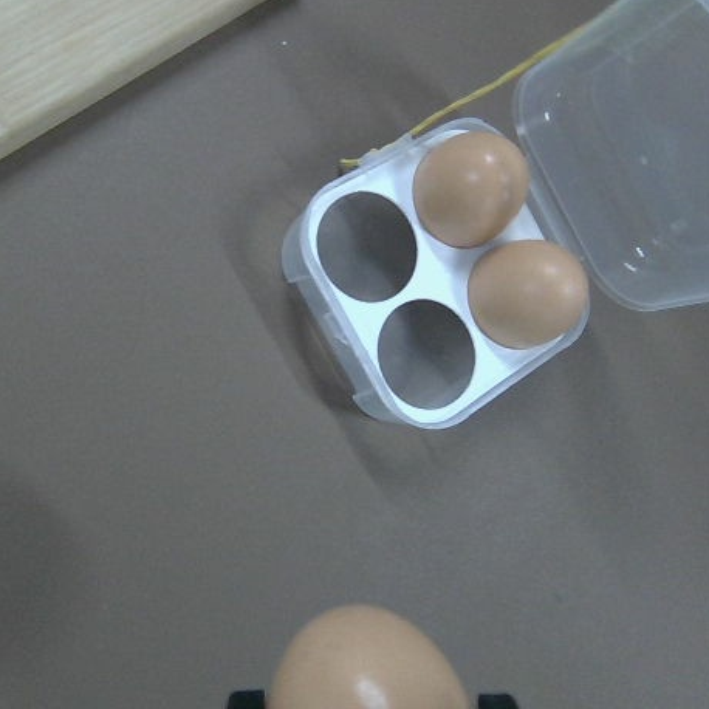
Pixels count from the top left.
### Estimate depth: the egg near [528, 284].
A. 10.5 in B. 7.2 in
A.

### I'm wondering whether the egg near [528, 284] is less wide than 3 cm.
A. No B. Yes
A.

